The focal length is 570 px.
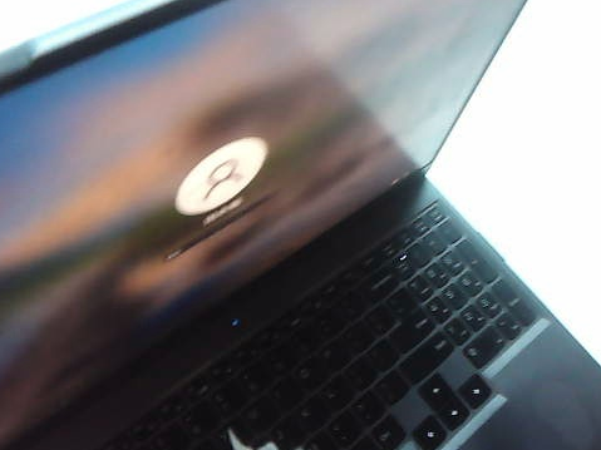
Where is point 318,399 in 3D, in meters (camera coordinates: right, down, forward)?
(0.011, 0.105, 0.342)

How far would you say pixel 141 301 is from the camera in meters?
0.265

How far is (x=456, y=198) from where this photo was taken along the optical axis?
441mm

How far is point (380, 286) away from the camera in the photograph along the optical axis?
37.8 cm

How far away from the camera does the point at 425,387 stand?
35.2 centimetres

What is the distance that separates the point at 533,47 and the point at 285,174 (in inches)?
14.93

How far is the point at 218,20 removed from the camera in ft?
0.490

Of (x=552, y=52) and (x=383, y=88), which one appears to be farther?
(x=552, y=52)

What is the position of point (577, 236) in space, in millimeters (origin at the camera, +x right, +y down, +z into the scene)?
(220, 9, 440)

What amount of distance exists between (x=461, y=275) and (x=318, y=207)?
13.1 cm

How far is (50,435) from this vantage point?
12.45 inches

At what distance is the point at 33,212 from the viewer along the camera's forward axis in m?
0.164

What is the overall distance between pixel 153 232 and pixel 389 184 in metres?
0.200

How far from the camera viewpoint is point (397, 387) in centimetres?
35.0

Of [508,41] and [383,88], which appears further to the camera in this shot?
[508,41]

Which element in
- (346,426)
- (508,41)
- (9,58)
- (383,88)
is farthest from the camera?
(508,41)

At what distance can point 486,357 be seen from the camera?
36.6cm

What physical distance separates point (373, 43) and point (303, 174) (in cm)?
7.7

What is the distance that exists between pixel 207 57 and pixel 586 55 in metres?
0.489

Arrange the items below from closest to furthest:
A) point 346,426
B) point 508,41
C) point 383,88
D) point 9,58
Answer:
point 9,58 < point 383,88 < point 346,426 < point 508,41

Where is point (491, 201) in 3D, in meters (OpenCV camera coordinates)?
(0.151, -0.019, 0.444)

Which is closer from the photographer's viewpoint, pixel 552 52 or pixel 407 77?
pixel 407 77

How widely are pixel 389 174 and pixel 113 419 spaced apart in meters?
0.216
